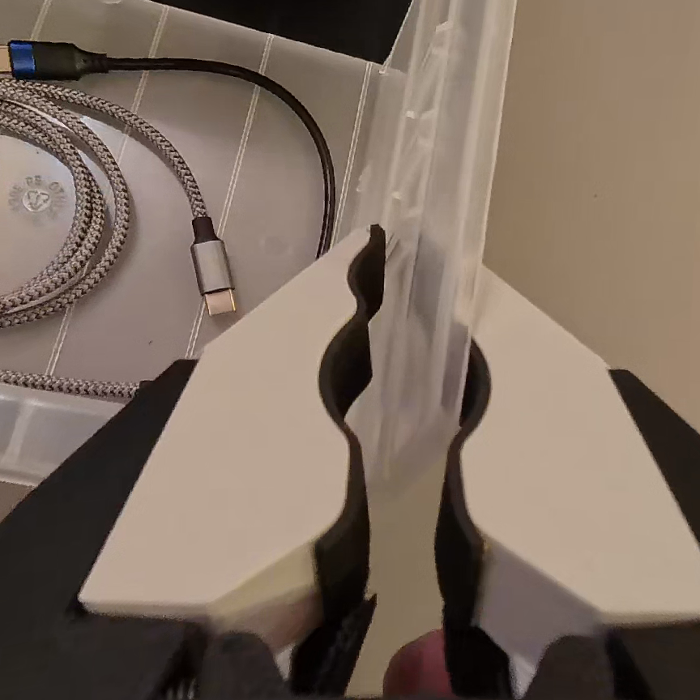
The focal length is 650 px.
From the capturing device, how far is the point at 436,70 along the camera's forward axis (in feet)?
0.428

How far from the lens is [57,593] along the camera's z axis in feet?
0.228

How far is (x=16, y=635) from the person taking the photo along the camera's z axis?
66 millimetres

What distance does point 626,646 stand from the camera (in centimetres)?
6.1

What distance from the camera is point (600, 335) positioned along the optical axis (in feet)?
0.701
